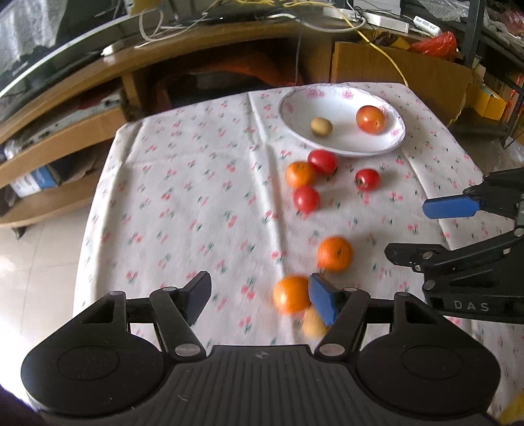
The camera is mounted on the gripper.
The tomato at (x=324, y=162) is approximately 3.5 cm in width.
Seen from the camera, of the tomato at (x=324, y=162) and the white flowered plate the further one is the white flowered plate.
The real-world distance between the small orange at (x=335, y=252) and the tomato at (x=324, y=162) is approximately 11.4 cm.
